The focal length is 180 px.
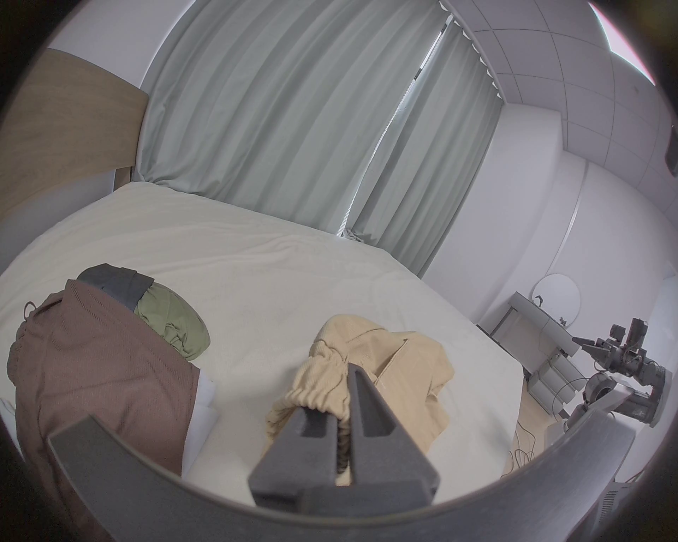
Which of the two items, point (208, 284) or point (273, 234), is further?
point (273, 234)

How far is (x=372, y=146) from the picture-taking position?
1136 mm

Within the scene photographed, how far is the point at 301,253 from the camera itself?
2.471ft

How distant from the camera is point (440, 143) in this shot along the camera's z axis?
1.308m

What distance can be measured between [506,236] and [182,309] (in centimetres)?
248.0

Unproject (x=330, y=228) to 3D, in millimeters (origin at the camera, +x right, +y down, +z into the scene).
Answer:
(-63, -326, 1380)

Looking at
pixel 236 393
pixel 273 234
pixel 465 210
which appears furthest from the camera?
pixel 465 210

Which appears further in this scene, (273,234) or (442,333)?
(273,234)

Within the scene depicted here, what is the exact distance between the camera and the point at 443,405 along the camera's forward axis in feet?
1.057

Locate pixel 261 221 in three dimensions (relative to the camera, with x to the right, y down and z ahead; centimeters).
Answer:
(-40.7, -26.7, 91.1)

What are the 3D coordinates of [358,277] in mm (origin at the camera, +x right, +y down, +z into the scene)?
(86, 27, 796)

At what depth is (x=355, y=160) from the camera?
1.148m

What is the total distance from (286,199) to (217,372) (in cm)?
110.6

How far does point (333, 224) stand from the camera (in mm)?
1371

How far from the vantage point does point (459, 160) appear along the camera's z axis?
4.863 ft

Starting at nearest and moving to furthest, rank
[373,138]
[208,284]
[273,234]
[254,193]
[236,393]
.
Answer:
1. [236,393]
2. [208,284]
3. [273,234]
4. [254,193]
5. [373,138]

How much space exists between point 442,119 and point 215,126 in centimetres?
170.8

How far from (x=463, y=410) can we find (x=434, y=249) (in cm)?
203.1

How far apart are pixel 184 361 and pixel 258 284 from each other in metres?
0.273

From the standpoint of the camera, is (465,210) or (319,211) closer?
(319,211)

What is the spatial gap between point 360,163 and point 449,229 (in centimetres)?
144.2

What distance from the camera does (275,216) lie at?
3.774 ft

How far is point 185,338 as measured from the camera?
0.684 feet
